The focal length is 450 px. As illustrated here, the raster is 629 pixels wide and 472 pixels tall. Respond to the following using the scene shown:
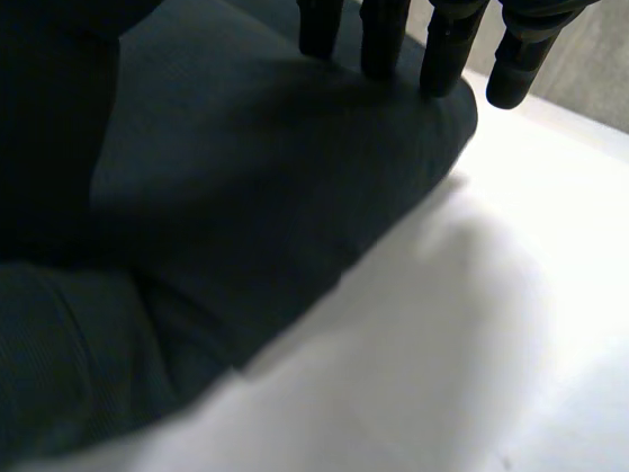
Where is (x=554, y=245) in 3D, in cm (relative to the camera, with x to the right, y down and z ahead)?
(11.2, 0.4, 20.9)

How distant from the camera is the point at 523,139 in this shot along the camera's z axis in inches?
13.82

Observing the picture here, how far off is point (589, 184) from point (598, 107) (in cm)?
29.4

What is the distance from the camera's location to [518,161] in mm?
299

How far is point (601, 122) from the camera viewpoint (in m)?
0.525

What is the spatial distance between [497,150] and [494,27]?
369 millimetres

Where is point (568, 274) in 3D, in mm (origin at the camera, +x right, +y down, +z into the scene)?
(108, 16, 190)

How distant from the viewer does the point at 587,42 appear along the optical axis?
51.8cm

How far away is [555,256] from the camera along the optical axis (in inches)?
7.86

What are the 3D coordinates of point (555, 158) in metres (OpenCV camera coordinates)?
(0.177, -0.057, 0.331)

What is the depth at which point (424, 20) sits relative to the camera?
651mm

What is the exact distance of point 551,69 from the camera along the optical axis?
0.550m

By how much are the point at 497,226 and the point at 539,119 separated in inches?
11.22

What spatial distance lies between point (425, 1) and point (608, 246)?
0.543m

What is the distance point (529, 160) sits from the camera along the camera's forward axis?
0.308m

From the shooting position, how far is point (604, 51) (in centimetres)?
50.8

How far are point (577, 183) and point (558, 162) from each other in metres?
0.032

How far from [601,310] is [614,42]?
464 millimetres
